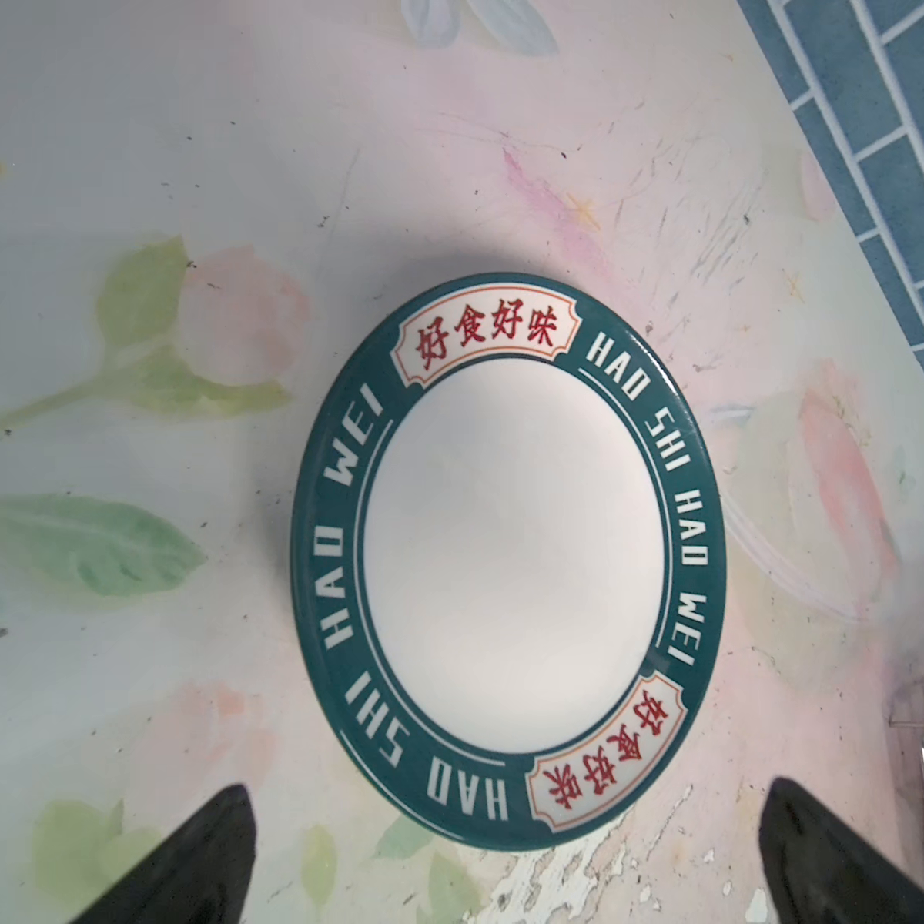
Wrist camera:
How far to the side of the end effector does the plate near [504, 560] lie?

0.1 inches right

